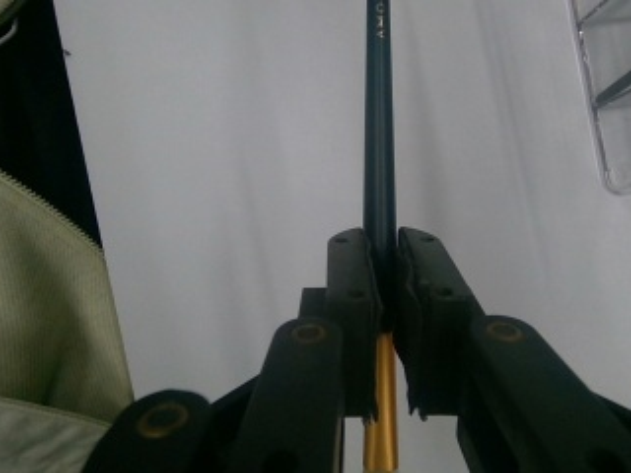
Question: closer one? the cream sleeve at (6, 296) / the point at (562, 182)
Use a full sentence.
Answer: From the camera's viewpoint, the closer of the cream sleeve at (6, 296) and the point at (562, 182) is the point at (562, 182).

Question: So how far away from us is the point at (417, 247) in this picture? Use a full sentence.
Answer: The estimated depth of the point at (417, 247) from the camera is 88 mm.

Question: For this image, determine the depth of the point at (70, 294). Use a full sentence.
Answer: From the lens, the point at (70, 294) is about 252 mm away.

